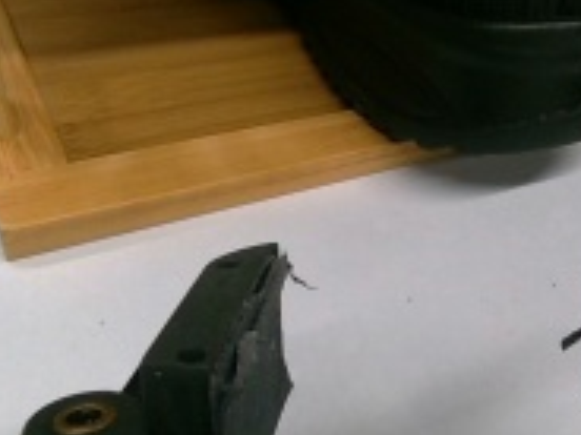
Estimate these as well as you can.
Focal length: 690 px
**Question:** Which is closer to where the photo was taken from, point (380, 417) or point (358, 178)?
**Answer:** point (380, 417)

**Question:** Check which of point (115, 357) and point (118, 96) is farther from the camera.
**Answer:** point (118, 96)

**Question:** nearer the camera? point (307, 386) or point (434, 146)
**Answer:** point (307, 386)

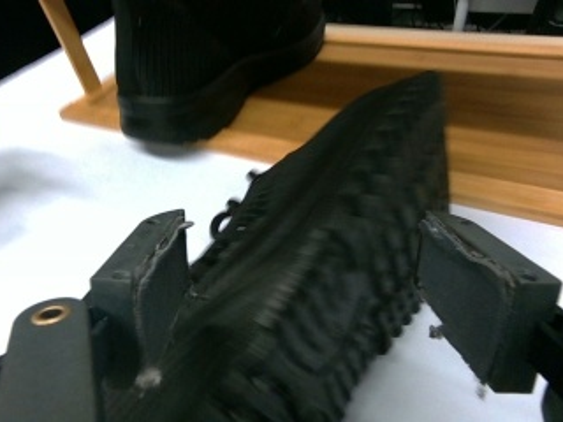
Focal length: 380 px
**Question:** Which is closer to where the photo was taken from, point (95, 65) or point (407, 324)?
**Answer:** point (407, 324)

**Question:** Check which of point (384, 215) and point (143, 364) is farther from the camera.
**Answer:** point (384, 215)

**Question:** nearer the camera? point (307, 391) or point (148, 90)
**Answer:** point (307, 391)

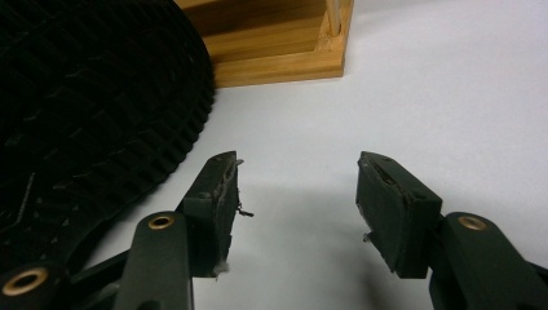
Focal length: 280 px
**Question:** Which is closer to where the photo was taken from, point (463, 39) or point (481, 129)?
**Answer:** point (481, 129)

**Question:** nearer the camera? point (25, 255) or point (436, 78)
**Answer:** point (25, 255)

